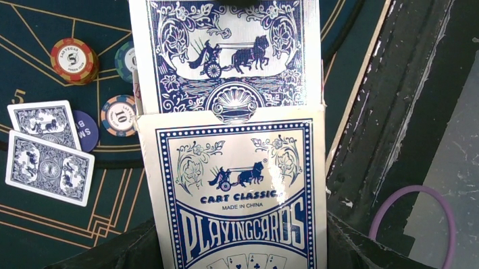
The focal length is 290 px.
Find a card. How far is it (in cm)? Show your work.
Position in the image: (49, 168)
Edges: (8, 157), (91, 181)
Apparent size = √((91 - 8)² + (181 - 157)²) = 86 px
Actual size ≈ 8.9 cm
Depth = focal length × actual size / apparent size = 290 × 8.9 / 86 = 30.0 cm
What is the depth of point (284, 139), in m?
0.103
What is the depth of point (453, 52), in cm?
32.3
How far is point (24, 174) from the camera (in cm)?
31.1
